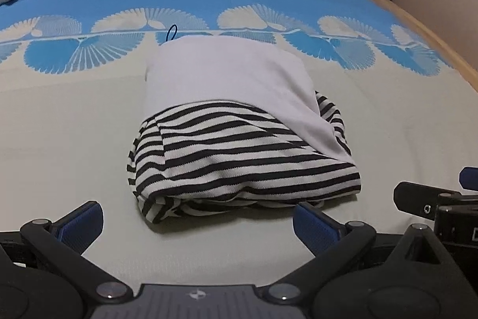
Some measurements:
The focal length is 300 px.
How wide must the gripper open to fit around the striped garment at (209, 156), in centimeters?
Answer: 11.8
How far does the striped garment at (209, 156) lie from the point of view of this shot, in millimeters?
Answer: 287
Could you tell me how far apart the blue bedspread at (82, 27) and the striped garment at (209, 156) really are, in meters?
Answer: 0.547
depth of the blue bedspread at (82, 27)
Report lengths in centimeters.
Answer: 64.7
